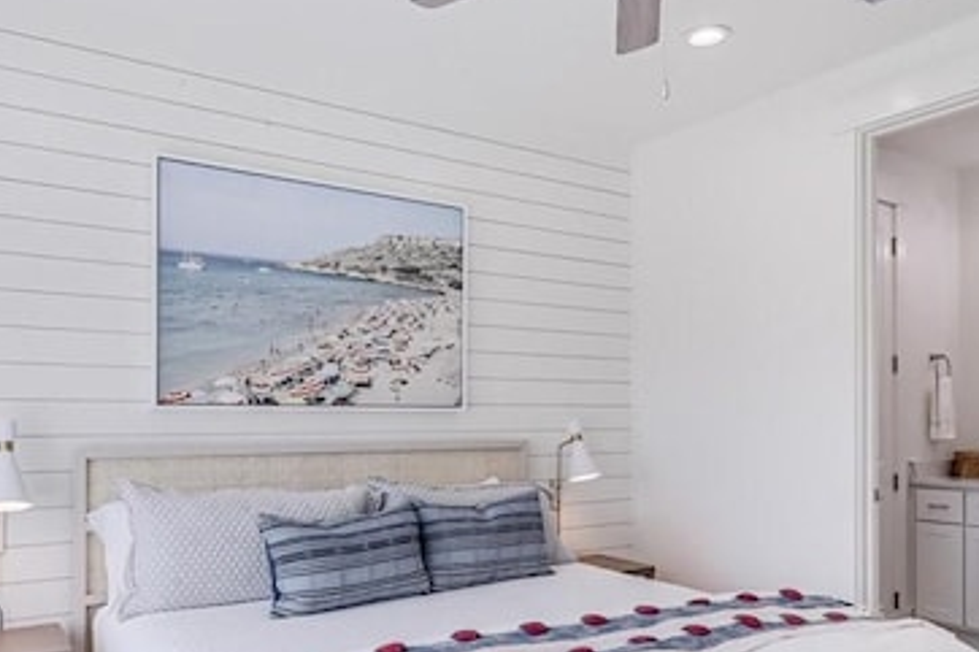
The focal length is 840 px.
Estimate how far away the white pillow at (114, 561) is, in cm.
281.0
